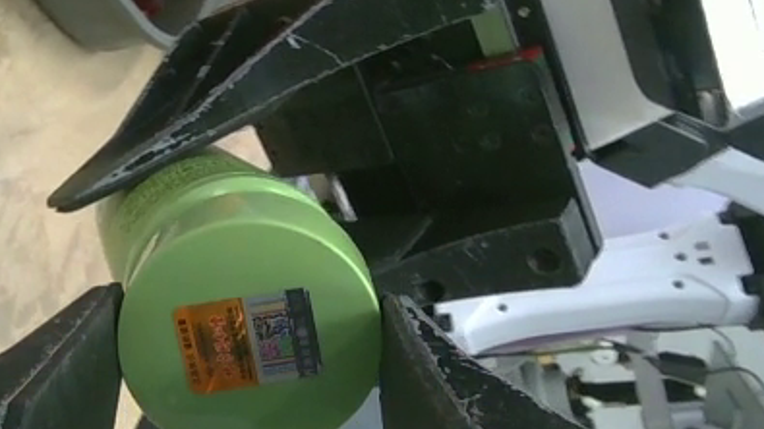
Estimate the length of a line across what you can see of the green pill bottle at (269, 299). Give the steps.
Real size ≈ 4.6 cm
Edges: (118, 324), (370, 283)
Size in pixels = √((370 − 118)² + (324 − 283)²) = 255 px
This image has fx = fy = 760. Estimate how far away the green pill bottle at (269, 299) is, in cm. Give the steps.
Distance from the camera = focal length × real size / size in pixels = 760 × 4.6 / 255 = 13.7 cm
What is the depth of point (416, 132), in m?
0.217
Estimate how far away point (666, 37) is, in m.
0.165
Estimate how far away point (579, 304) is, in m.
0.490
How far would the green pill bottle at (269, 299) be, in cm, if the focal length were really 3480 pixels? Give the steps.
Distance from the camera = focal length × real size / size in pixels = 3480 × 4.6 / 255 = 62.8 cm
